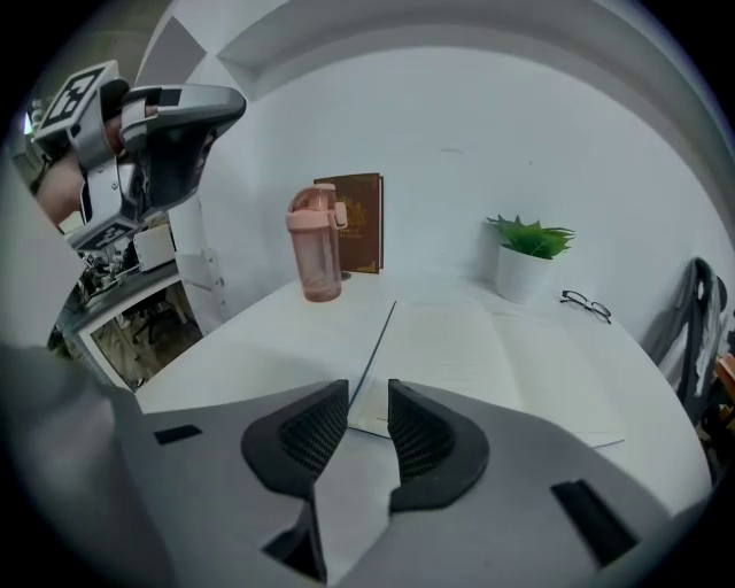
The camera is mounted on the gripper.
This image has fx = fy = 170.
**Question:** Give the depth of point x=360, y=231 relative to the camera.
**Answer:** Estimated at 365 mm.

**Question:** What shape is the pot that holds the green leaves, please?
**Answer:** The pot is roughly cylindrical.

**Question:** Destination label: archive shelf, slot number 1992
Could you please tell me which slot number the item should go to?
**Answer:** It should go to slot number 1992.

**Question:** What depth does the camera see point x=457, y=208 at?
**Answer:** The depth is 322 mm.

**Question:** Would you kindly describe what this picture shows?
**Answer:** A gripper reaches over a white table with an open blank book, a pink bottle, a standing brown book, a potted green plant and a pair of glasses, while another handheld gripper is visible at the upper left.

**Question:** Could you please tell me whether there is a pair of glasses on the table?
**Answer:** Yes, there is a pair of dark-framed glasses on the table.

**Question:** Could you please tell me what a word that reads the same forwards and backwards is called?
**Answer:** A palindrome.

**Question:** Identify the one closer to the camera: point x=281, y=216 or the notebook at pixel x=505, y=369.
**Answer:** The notebook at pixel x=505, y=369 is closer.

